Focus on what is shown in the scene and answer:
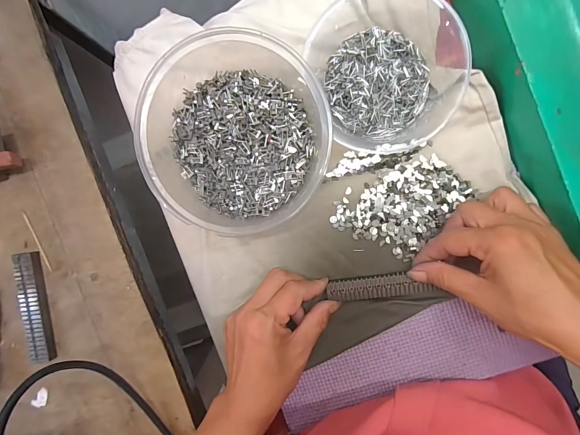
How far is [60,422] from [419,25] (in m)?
0.480

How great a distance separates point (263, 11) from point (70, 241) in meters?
0.273

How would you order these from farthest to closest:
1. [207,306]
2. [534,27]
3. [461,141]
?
1. [207,306]
2. [461,141]
3. [534,27]

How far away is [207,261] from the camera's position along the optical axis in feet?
0.994

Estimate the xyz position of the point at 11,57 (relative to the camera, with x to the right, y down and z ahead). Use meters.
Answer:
(-0.245, -0.140, 0.278)

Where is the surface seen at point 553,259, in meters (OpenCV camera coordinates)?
(0.166, 0.026, 0.199)

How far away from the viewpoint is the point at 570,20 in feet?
0.705

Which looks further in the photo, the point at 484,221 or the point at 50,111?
the point at 50,111

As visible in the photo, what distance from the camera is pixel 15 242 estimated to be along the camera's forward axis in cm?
28.7

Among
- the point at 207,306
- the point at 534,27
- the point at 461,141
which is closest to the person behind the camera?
the point at 534,27

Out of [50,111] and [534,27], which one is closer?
[534,27]

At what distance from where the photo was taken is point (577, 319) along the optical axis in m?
0.186

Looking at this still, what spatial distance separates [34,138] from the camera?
0.282 m

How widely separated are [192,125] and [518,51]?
0.246m

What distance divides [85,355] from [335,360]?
0.755 ft

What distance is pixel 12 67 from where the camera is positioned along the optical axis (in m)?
0.278

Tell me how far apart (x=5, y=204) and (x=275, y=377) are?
284 mm

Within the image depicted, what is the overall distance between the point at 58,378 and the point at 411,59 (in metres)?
0.420

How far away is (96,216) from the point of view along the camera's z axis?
0.280m

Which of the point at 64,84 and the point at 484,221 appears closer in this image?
the point at 484,221

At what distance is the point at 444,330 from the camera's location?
287mm

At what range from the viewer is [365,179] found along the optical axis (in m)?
0.284

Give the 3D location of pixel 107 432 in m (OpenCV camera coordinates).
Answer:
(-0.167, 0.198, 0.290)
